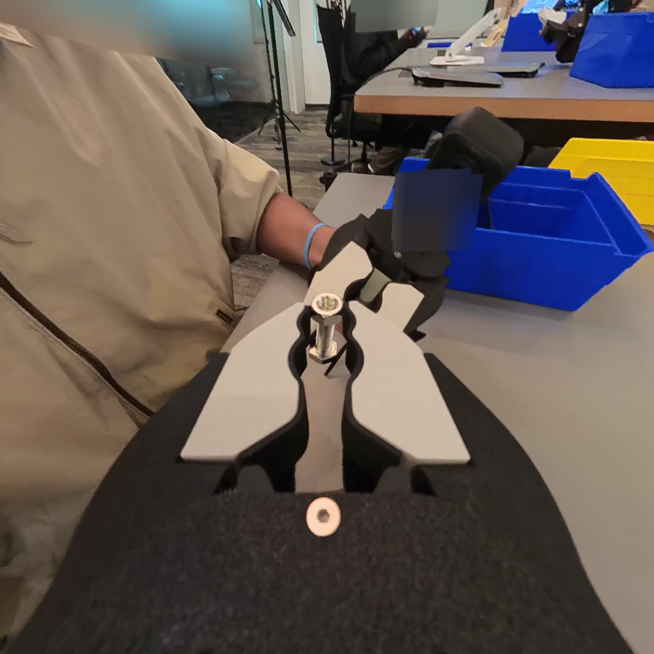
(1) In this image, which is closer: the nut at (327, 305) or the table at (531, 371)? Use a full sentence.
Solution: Of the table at (531, 371) and the nut at (327, 305), the one nearer the lens is the nut.
(2) Under 7 cm from the camera, the bolt at (322, 336)? True or false?
Solution: false
(3) is the camera less than 88 cm away from the yellow bin at (619, 166)
True or false?
Solution: true
(4) dist the bolt at (322, 336) to the table at (531, 371)? Measure in centimetres. Use a full sentence.
Solution: Between the bolt at (322, 336) and the table at (531, 371), the distance is 27.6 cm.
(5) How far is the blue bin at (548, 254) from where the picture was taken? Measure in centimetres. Use a full sentence.
Solution: The distance between the lens and the blue bin at (548, 254) is 30.8 cm.
(6) whats closer to the camera pixel (625, 143) or pixel (0, 326)
Use a full sentence.
Solution: For pixel (625, 143) versus pixel (0, 326), closer to the camera is pixel (0, 326).
(7) What depth does the camera see pixel (411, 524) at? Measure in centimetres. Tell me briefly.
Solution: The camera sees pixel (411, 524) at a depth of 4.8 cm.
